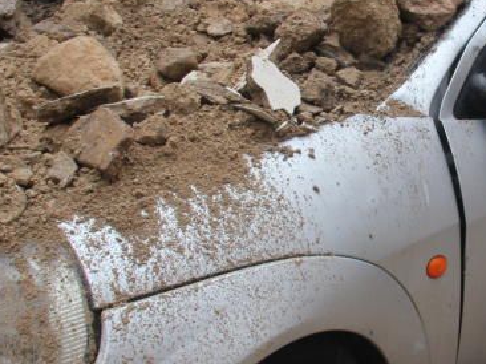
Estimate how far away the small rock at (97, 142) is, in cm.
231.2
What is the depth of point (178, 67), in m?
2.844
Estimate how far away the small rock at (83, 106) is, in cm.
252.5
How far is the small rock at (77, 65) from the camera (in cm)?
267.4
